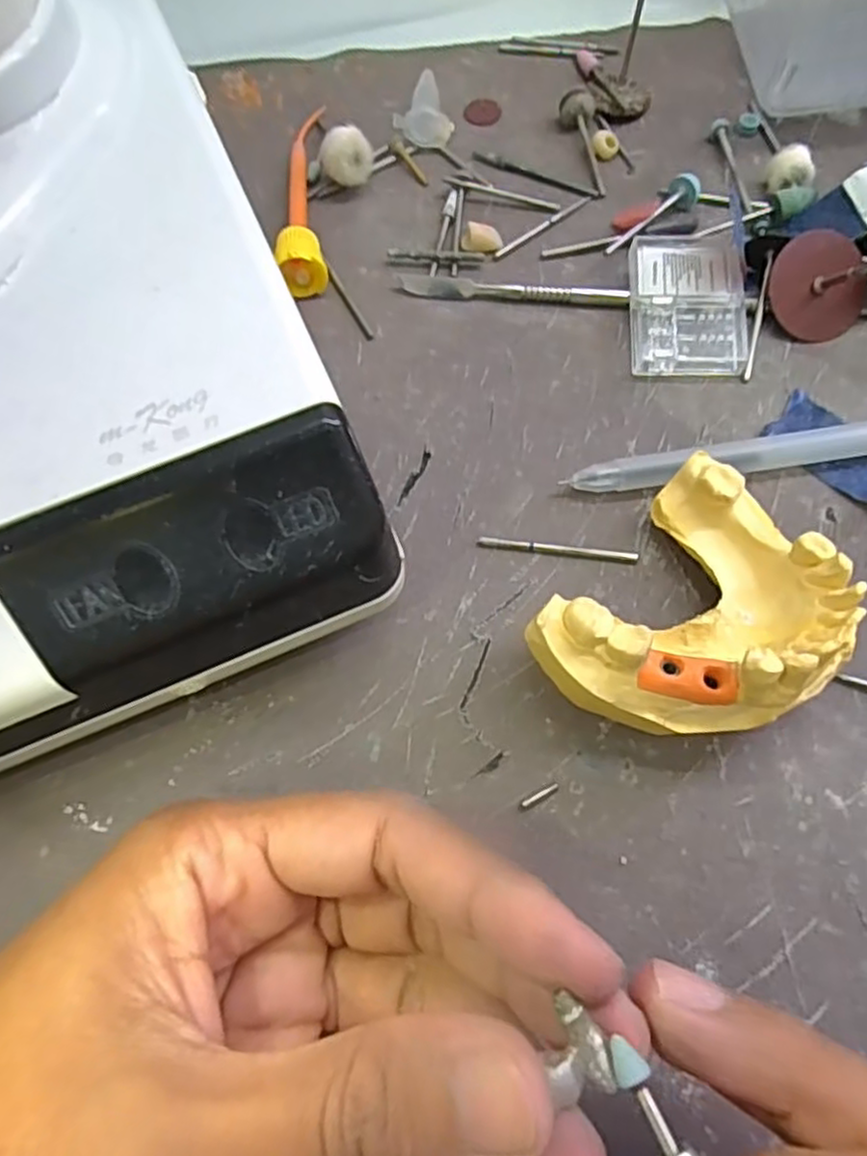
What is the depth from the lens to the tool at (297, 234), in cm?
24.4
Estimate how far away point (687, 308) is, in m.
0.215
